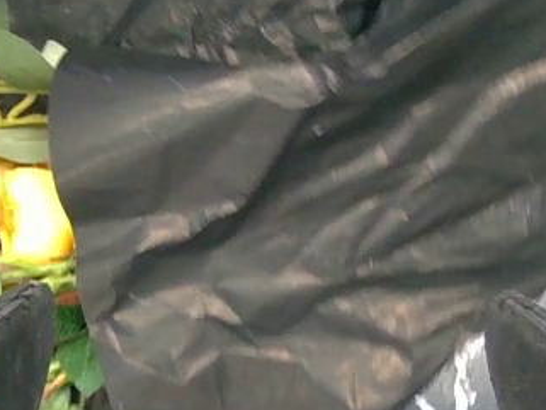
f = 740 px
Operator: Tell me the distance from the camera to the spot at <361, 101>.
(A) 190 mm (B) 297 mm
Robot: (B)
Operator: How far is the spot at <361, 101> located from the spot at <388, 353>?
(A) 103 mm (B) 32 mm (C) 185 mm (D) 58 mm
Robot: (A)
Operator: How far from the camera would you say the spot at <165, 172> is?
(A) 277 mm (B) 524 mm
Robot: (A)
